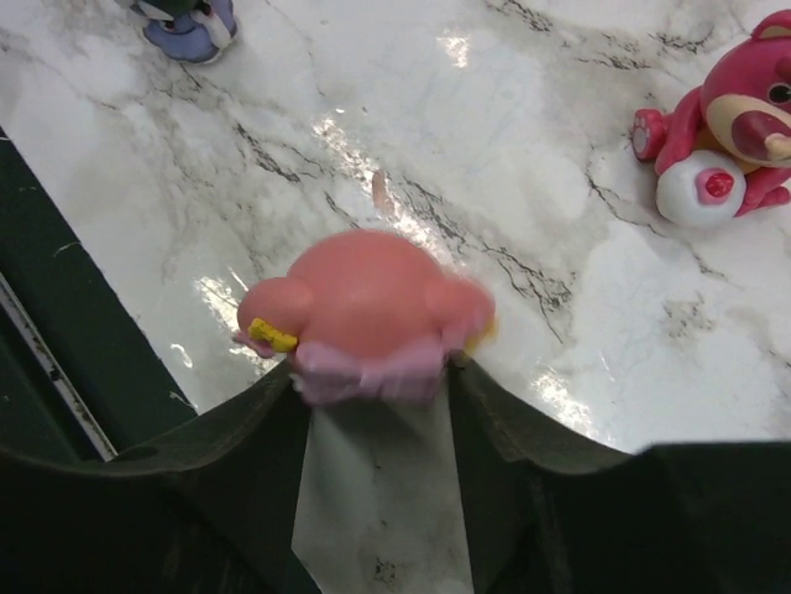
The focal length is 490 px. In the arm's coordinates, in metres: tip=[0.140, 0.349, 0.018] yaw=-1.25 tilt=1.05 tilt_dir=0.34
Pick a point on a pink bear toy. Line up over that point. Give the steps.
Pink bear toy: pixel (366, 314)
Where the gripper would land: (379, 363)
Error right in the image ≈ 0.000 m
Error up in the image ≈ 0.010 m
Image right, in the arm's axes = (cos(yaw), sin(yaw)) = (cos(-1.25), sin(-1.25)) = (0.315, -0.949)
Image up, in the arm's axes = (-sin(yaw), cos(yaw)) = (0.949, 0.315)
Move = error right × image right + error up × image up = 0.000 × (0.315, -0.949) + 0.010 × (0.949, 0.315) = (0.009, 0.003) m
New position = tip + move = (0.140, 0.349) + (0.009, 0.003) = (0.149, 0.352) m
Distance to move = √(0.009² + 0.003²) = 0.009 m
Lined up to begin with (within 0.02 m)? 0.009 < 0.02, so yes
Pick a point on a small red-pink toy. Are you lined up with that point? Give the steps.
Small red-pink toy: pixel (721, 149)
Where the gripper would land: (379, 363)
Error right in the image ≈ 0.097 m
Error up in the image ≈ 0.056 m
Image right, in the arm's axes = (cos(yaw), sin(yaw)) = (cos(-1.25), sin(-1.25)) = (0.315, -0.949)
Image up, in the arm's axes = (-sin(yaw), cos(yaw)) = (0.949, 0.315)
Move = error right × image right + error up × image up = 0.097 × (0.315, -0.949) + 0.056 × (0.949, 0.315) = (0.084, -0.074) m
New position = tip + move = (0.140, 0.349) + (0.084, -0.074) = (0.224, 0.275) m
Distance to move = √(0.084² + (-0.074)²) = 0.112 m
Lined up (within 0.02 m)? 0.112 ≥ 0.02, so no
